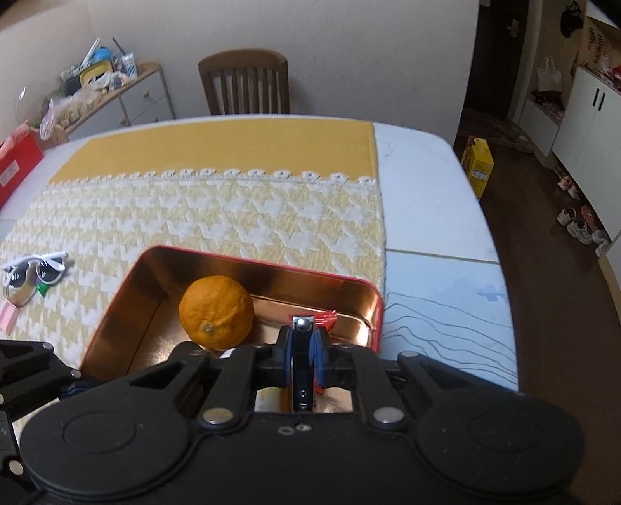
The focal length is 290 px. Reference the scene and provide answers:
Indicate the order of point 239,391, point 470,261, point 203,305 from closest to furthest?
point 239,391
point 203,305
point 470,261

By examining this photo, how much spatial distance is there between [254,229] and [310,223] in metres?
0.058

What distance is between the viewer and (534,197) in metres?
1.447

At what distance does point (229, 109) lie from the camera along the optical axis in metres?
1.091

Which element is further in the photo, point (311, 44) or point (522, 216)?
point (522, 216)

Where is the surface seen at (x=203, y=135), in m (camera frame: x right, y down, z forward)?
(-0.174, -0.221, 0.438)

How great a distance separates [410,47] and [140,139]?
0.958 m

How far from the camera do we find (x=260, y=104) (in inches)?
39.78

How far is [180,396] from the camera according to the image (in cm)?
6.2

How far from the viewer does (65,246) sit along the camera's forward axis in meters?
0.307

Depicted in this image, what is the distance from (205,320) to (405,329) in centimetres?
15.4

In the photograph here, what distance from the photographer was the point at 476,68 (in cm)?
179.0

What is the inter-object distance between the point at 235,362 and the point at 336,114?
120.4 cm

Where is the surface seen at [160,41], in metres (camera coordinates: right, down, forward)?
(-0.619, -0.958, 0.838)

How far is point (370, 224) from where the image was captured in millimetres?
291

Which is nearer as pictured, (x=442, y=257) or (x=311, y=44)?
(x=442, y=257)

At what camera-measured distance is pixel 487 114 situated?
2109mm
